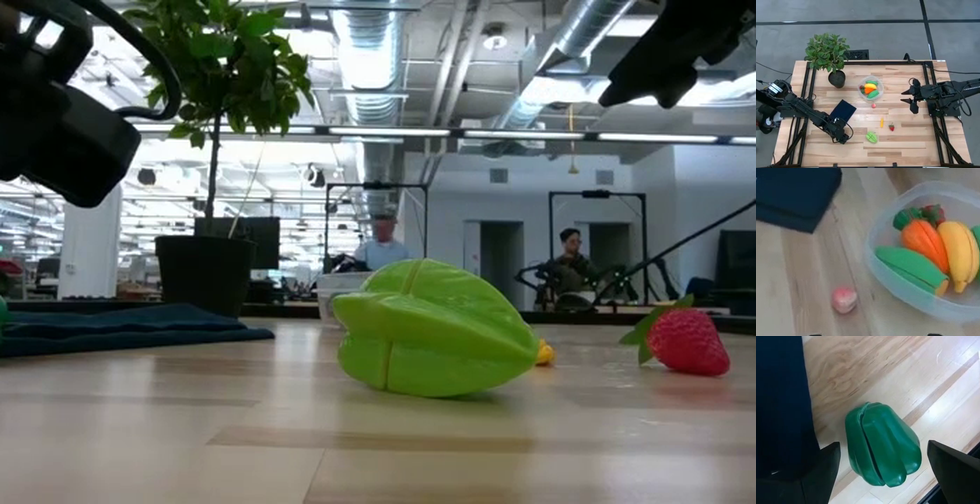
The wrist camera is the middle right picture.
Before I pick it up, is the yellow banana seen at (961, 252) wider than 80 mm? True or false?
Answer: False
